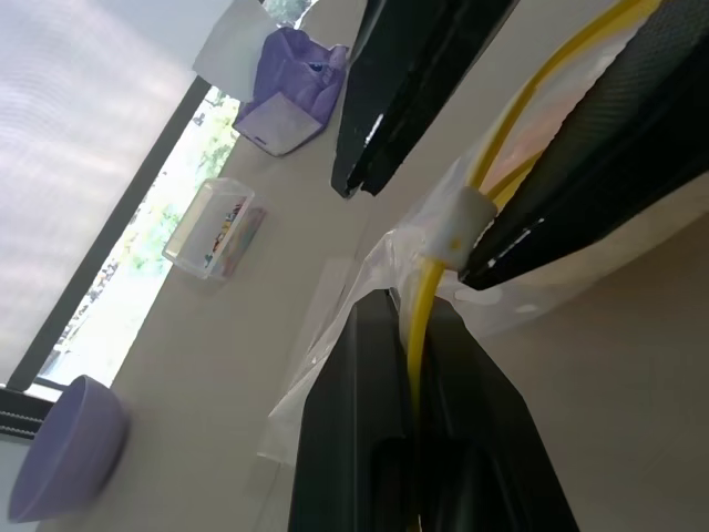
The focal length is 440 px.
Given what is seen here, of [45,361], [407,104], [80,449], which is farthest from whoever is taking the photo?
[45,361]

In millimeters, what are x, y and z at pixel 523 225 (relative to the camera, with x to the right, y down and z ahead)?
(27, -7, 69)

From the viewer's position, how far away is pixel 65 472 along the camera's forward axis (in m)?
0.384

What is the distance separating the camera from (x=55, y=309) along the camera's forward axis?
73.3cm

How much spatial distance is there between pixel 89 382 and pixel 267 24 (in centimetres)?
40.2

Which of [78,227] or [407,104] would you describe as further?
[78,227]

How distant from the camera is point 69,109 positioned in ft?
2.342

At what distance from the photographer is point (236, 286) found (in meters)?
0.424

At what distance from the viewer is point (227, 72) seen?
428mm

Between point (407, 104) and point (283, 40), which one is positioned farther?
point (283, 40)

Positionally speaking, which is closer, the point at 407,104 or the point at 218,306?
the point at 407,104

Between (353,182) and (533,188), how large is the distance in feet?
0.096

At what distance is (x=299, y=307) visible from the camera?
0.321 m

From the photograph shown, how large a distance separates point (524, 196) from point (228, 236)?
0.398 metres

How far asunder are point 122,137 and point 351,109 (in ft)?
2.722

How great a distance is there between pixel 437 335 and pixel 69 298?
834mm

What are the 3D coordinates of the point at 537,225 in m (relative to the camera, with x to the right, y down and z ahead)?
(0.029, -0.007, 0.068)

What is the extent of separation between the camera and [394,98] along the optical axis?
6.4 cm

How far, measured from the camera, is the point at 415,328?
0.073 m

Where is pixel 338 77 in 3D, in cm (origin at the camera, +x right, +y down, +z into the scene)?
(-1.6, -20.2, 45.7)

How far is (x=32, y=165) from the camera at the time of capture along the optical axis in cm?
70.0

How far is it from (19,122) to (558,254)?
858 millimetres

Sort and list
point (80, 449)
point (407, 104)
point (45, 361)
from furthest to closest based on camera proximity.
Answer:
point (45, 361)
point (80, 449)
point (407, 104)
